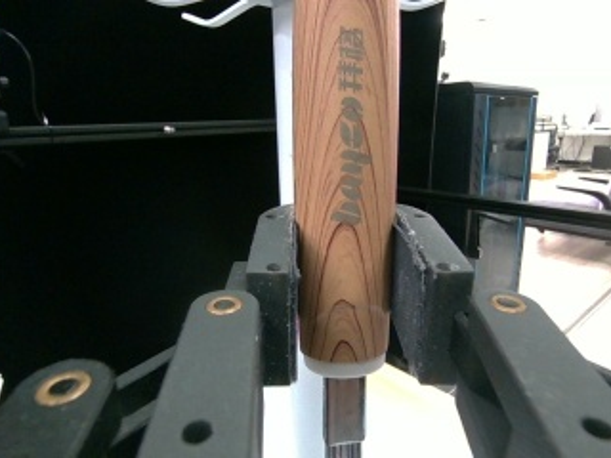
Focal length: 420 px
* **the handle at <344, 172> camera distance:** 8.9 cm
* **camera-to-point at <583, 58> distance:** 367.4 cm
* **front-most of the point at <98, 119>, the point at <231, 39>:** the point at <98, 119>
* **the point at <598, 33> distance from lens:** 356.7 cm
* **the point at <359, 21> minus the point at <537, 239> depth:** -335.3 cm
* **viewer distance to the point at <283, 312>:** 7.7 cm
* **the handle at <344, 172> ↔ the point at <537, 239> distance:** 387.9 cm
